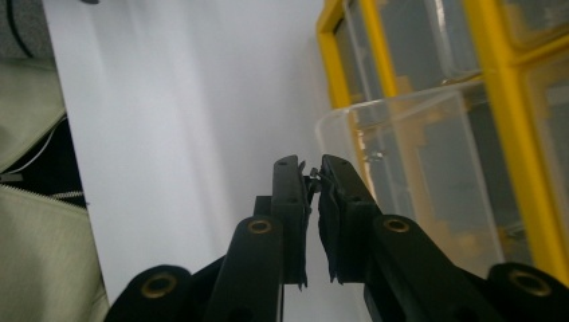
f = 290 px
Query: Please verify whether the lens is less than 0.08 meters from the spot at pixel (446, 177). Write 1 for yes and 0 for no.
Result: 0
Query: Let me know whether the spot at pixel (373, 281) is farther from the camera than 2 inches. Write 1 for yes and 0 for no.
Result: 1
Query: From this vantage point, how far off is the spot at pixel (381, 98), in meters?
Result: 0.245 meters
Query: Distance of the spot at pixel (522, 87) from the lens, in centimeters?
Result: 13.8 centimeters
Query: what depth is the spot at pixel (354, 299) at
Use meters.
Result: 0.332 meters
